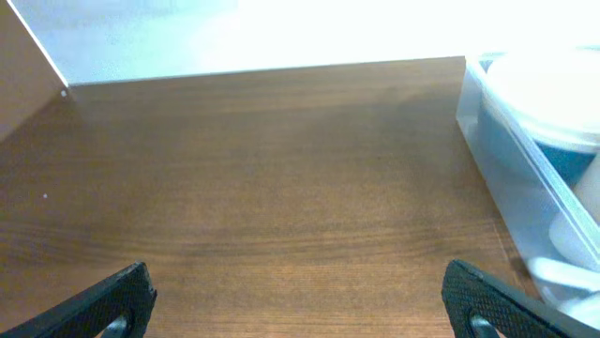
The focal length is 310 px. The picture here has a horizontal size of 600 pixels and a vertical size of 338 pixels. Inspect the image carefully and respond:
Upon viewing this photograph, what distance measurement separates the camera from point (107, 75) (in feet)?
2.054

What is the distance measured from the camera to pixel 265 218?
345 mm

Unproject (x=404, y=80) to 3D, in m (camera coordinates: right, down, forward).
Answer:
(0.180, -0.156, 0.531)

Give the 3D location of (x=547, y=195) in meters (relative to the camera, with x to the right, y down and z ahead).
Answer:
(0.187, 0.020, 0.229)

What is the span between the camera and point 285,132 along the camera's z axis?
0.454 metres

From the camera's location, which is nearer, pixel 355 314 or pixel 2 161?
pixel 355 314

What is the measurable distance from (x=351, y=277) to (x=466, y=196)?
16.4 cm

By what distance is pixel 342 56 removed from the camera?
59.3 cm

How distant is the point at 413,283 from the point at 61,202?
1.432ft

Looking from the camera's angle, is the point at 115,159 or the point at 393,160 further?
the point at 115,159

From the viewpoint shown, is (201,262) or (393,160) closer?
(201,262)

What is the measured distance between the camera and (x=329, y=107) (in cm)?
49.0

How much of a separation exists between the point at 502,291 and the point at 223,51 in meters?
0.611

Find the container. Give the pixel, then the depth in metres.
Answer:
[500,161], 0.306 metres

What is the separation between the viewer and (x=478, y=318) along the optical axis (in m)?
0.080

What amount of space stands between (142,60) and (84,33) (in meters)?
0.105

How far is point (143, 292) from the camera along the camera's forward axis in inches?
3.56

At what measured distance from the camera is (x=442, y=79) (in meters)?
0.522
